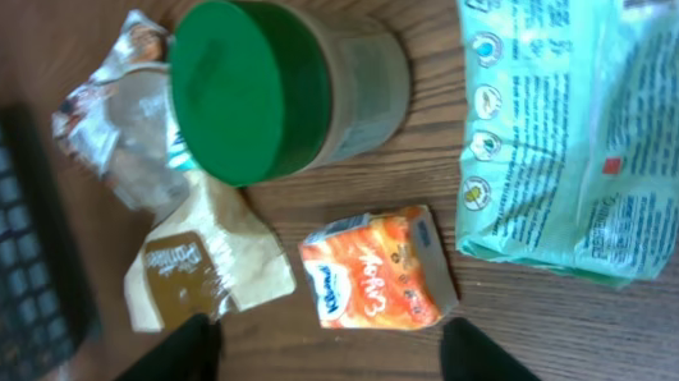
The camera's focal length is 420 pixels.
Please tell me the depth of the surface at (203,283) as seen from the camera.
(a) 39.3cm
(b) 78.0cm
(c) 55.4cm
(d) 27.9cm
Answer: d
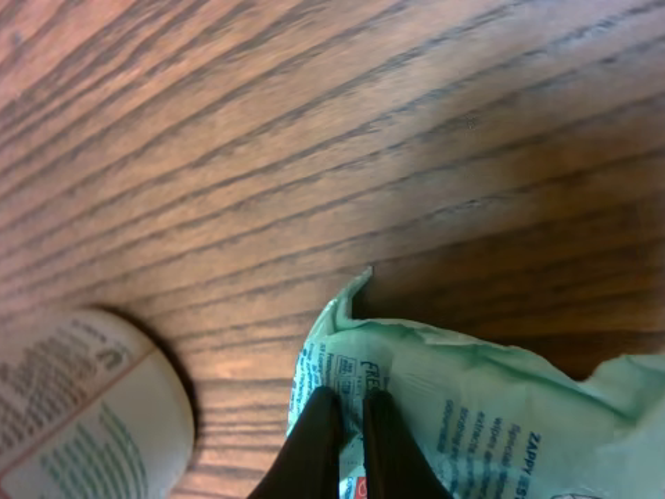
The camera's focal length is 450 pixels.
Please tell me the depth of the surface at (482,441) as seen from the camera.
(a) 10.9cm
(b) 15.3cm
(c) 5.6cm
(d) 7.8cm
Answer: d
